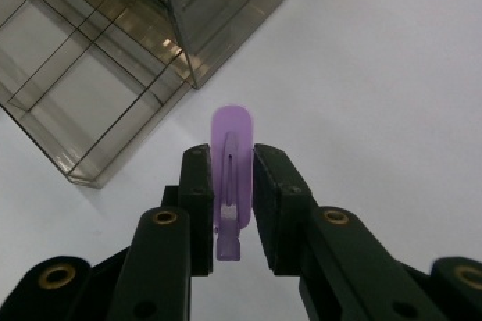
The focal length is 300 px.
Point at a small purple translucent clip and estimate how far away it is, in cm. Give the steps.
Position in the image: (231, 135)
Opposite edges: (231, 106), (231, 260)
Apparent span = 260 - 106 = 154 px
Real span ≈ 4.6 cm
Depth = focal length × real span / apparent span = 300 × 4.6 / 154 = 9.0 cm
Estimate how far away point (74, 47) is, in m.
0.211
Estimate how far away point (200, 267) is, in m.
0.077
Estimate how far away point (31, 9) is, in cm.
22.5
